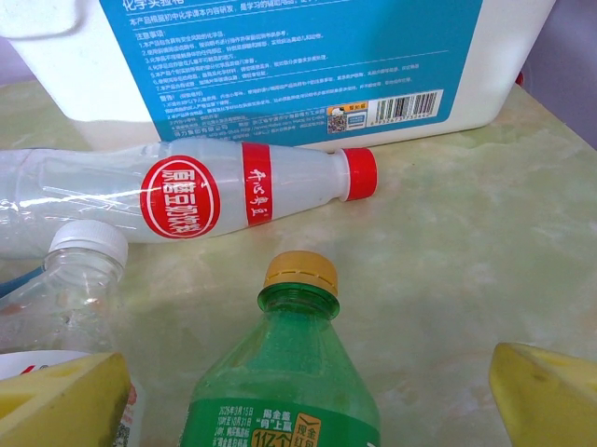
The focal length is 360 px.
Operator: Identify the one nearer the gripper fingertips: the green bottle at pixel x=289, y=388 or the white-labelled bottle at pixel x=185, y=188. Tell me briefly.
Robot: The nearer one: the green bottle.
